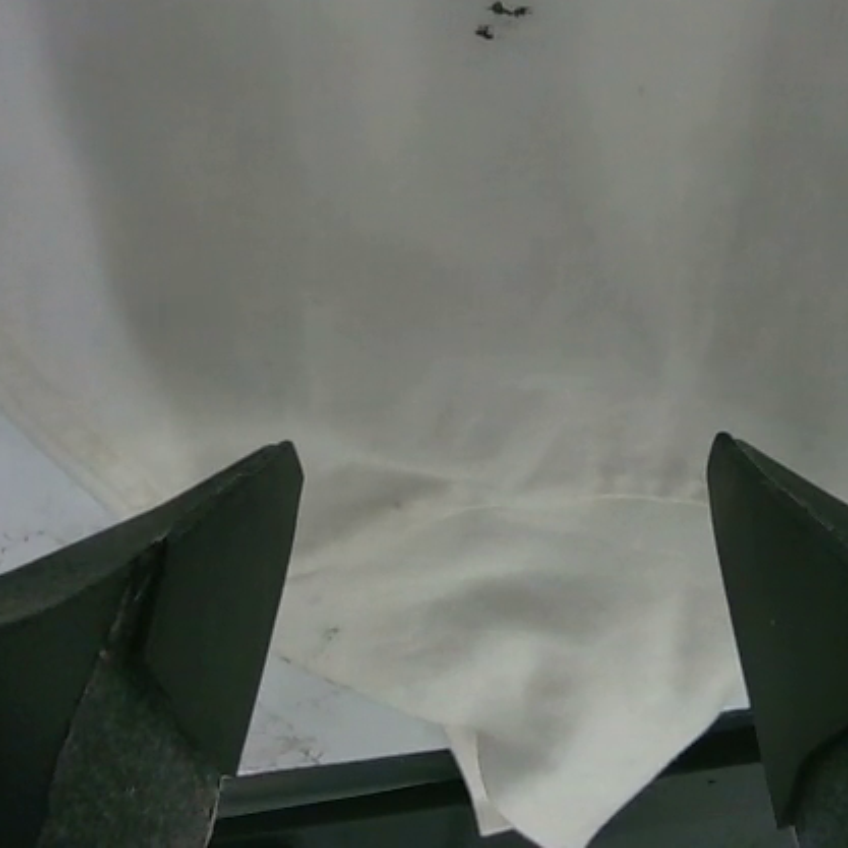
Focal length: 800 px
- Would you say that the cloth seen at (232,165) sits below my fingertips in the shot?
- No
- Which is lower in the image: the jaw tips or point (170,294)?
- The jaw tips
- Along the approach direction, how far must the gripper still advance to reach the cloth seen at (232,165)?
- About 3.0 centimeters
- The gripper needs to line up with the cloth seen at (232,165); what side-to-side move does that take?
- Left by 4.5 centimeters
